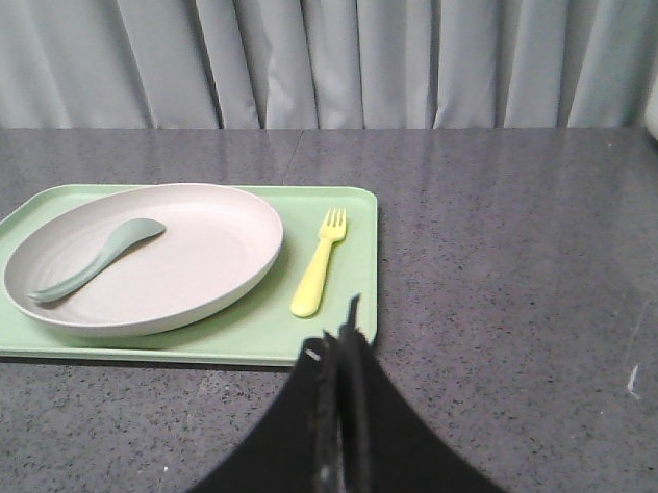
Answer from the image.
closest to lens, pixel 545,373 or pixel 435,95	pixel 545,373
closest to lens, pixel 500,21 or pixel 473,327	pixel 473,327
closest to lens, pixel 18,95 or pixel 120,470	pixel 120,470
spatial distance pixel 545,373 to pixel 120,470 (cm)	27
